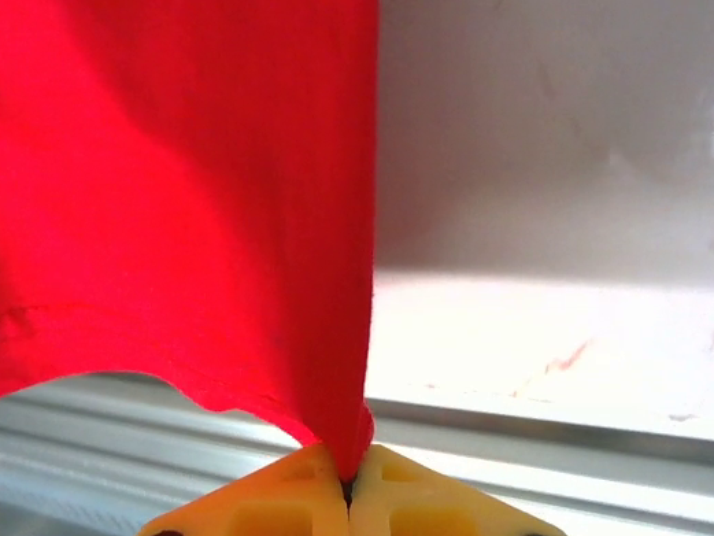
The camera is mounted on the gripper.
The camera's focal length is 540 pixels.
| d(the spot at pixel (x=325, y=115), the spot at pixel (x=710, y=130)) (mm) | 62 |
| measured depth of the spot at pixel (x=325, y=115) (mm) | 97 |
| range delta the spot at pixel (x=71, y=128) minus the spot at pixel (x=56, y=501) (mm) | -191 |
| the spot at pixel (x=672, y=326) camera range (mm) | 107 |
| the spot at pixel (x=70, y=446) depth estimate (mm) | 252 |
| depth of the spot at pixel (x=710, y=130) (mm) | 84 |
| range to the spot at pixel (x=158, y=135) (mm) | 112 |
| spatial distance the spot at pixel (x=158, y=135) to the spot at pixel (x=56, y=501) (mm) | 293 |
